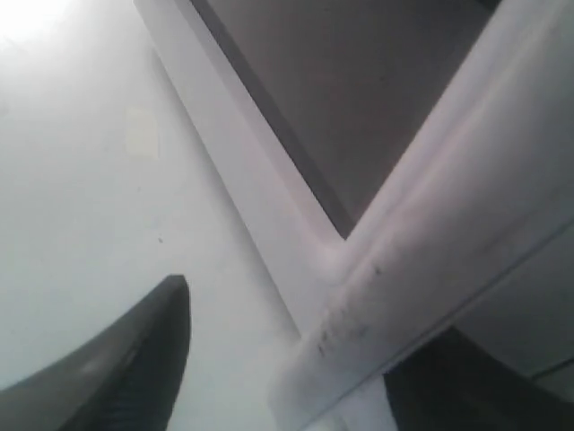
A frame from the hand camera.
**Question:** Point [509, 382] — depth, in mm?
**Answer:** 75 millimeters.

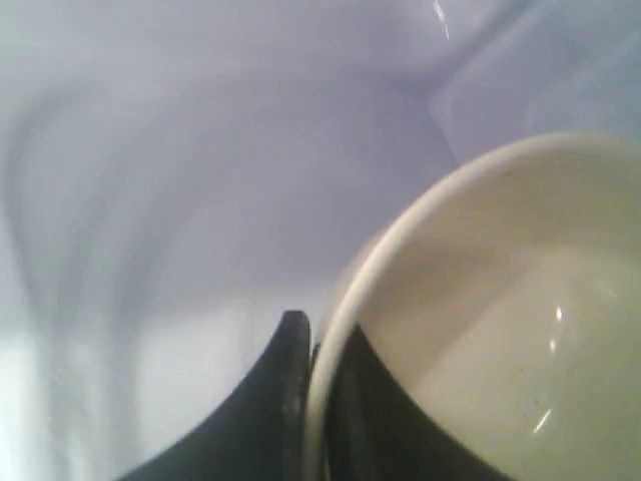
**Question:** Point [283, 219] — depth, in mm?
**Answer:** 272 millimeters.

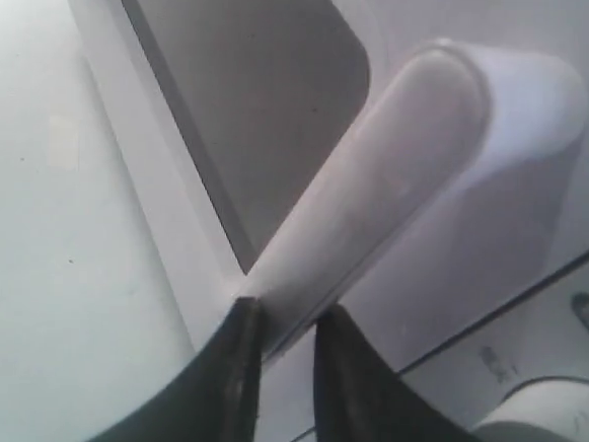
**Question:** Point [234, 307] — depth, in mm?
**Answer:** 107 millimeters.

